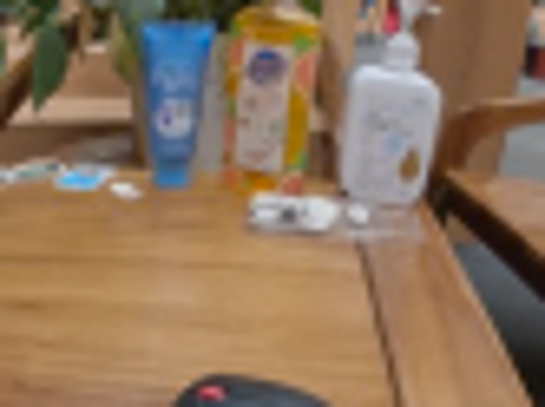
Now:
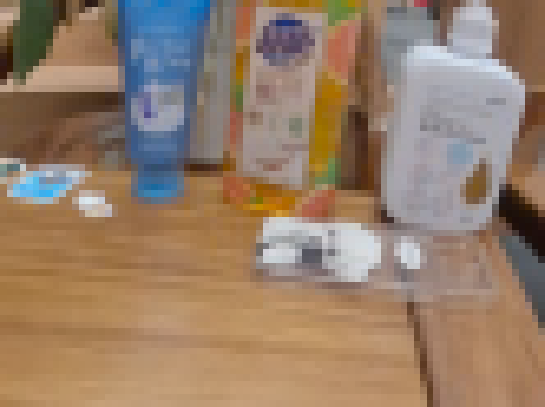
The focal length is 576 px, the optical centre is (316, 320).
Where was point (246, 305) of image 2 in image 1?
[243, 246]
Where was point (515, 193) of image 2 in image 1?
[467, 195]
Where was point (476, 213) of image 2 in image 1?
[410, 188]
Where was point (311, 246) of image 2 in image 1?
[288, 209]
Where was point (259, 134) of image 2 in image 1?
[248, 134]
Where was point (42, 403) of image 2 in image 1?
[109, 299]
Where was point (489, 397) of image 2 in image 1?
[413, 295]
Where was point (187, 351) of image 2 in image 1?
[205, 271]
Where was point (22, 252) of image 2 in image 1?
[77, 219]
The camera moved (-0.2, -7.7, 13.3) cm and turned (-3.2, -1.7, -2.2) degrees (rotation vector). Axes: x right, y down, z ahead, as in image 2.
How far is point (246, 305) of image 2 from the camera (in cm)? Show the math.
In image 1: (243, 246)
Lens distortion: small
With the camera's turn undone = (243, 246) rotated by (3.2, 1.7, 2.2) degrees = (263, 211)
Parallax in y = 211 − 305 = -94 px
Pixels from centre = 211 − 320 = -109 px
Depth = (focal length × move down − pixels from centre × move ahead) / parallax = (576 × (-7.7) − (-109) × 13.3) / (-94) = (-4435.2 − (-1449.7)) / (-94) = -2985.5 / (-94) = 31.8 cm
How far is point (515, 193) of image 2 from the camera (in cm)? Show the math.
In image 1: (467, 195)
Lens distortion: too large to triangulate
Estimated depth ≈ 97.9 cm
